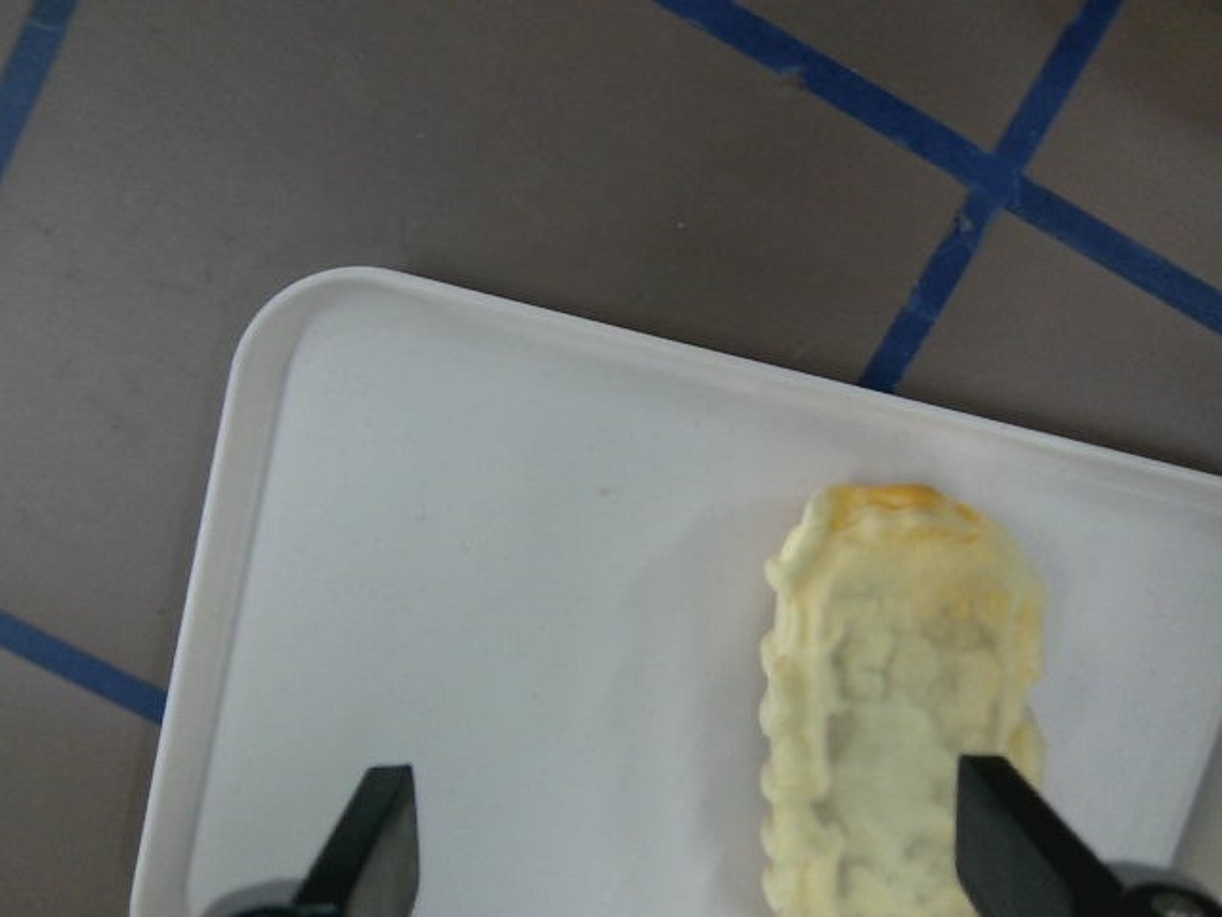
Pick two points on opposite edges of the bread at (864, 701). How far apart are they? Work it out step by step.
True size: about 6.4 cm
Edge pixels: (764, 701), (1026, 701)
Size in pixels = 1026 - 764 = 262 px
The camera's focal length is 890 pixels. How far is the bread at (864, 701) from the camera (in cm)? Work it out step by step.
Depth = focal length * true size / size in pixels = 890 * 6.4 / 262 = 21.7 cm
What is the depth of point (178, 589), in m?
0.25
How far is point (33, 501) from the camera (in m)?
0.24
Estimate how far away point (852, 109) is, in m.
0.23
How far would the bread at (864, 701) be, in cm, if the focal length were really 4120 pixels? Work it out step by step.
Depth = focal length * true size / size in pixels = 4120 * 6.4 / 262 = 100.6 cm
